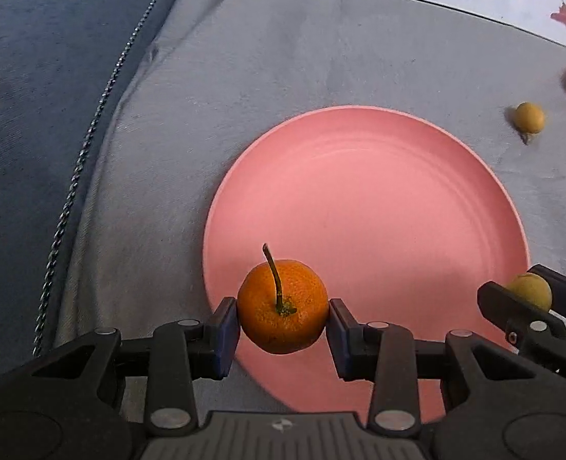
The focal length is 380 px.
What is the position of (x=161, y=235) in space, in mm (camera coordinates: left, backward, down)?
(71, -217, 3)

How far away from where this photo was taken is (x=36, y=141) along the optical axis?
0.164 metres

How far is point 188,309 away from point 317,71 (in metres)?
0.206

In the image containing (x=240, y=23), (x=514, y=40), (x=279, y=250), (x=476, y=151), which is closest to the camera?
(x=279, y=250)

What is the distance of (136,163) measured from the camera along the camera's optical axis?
22.7 cm

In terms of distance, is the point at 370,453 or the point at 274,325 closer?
the point at 370,453

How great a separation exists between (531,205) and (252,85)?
0.235 meters

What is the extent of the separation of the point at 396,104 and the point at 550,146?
15.1cm

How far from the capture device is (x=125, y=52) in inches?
9.91

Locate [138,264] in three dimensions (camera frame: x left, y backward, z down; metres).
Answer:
(0.082, -0.207, 0.020)

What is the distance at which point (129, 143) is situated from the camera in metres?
0.231

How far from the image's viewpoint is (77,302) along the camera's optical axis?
7.50 inches

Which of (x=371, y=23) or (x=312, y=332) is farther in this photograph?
(x=371, y=23)

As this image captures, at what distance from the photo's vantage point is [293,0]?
1.038 feet

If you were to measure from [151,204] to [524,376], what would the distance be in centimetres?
20.8

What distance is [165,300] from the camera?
0.676ft

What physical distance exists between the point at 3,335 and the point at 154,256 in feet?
0.325

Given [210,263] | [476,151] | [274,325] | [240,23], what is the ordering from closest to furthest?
[274,325] < [210,263] < [476,151] < [240,23]

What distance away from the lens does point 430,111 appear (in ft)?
0.923

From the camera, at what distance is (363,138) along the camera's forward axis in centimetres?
24.9

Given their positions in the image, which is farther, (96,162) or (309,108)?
(309,108)

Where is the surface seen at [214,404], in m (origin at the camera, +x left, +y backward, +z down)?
(0.038, -0.194, 0.097)

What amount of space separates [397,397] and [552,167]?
11.81 inches
